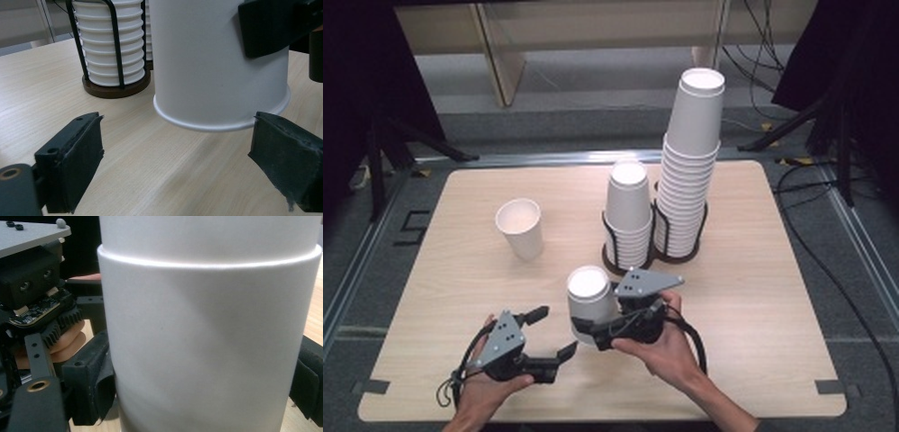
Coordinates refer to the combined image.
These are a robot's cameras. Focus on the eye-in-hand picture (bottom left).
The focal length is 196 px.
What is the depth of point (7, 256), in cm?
12.5
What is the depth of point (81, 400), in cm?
6.6
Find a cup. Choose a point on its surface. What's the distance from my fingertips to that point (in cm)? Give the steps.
Where the fingertips would meet: pixel (193, 335), depth ≈ 11.2 cm
Cup: pixel (207, 328), depth ≈ 4.6 cm
Forward = object depth - fingertip depth = 4.6 - 11.2 = -6.6 cm
Right of the fingertips ≈ -0.2 cm
Down from the fingertips ≈ -0.6 cm
Total distance = √(forward² + right² + down²) = √((-6.6)² + (-0.2)² + (-0.6)²) = 6.6 cm
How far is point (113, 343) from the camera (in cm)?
6.2
